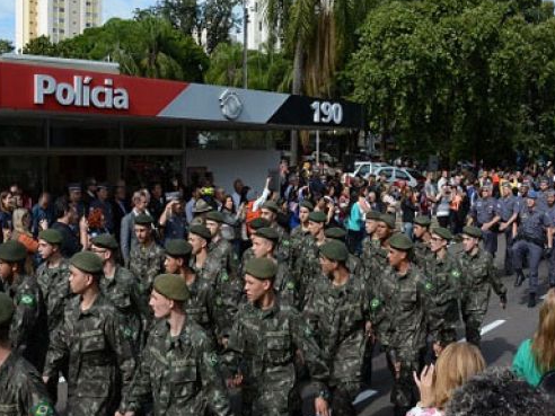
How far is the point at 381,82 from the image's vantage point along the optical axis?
90.1 feet

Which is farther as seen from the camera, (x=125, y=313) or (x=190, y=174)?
(x=190, y=174)

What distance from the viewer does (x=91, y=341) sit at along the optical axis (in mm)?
5299

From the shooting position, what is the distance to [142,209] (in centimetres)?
1070

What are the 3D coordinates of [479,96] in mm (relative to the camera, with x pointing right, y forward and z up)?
(7633, 28488, 4210)

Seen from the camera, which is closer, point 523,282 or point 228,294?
point 228,294

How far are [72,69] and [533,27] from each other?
25441 millimetres

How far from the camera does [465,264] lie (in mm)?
9119

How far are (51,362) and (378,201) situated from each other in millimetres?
14472

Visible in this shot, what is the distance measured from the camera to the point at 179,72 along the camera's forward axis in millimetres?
41008

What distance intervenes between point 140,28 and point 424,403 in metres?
42.1

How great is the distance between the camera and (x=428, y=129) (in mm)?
28913

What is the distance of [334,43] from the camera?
24.1 metres

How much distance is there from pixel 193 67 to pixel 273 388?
46.3 metres

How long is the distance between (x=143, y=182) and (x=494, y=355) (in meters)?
10.3

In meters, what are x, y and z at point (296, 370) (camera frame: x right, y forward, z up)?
(0.14, 5.66, -1.21)

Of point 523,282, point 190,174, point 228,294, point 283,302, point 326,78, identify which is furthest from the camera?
point 326,78

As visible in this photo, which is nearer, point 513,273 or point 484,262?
point 484,262

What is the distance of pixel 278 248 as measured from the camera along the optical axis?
9807 mm

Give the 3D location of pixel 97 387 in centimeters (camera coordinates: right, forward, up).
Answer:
(-126, 530, -125)

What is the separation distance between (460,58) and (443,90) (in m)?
1.31

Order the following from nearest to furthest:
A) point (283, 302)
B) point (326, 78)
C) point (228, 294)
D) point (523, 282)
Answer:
point (283, 302), point (228, 294), point (523, 282), point (326, 78)

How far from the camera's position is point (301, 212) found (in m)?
11.3
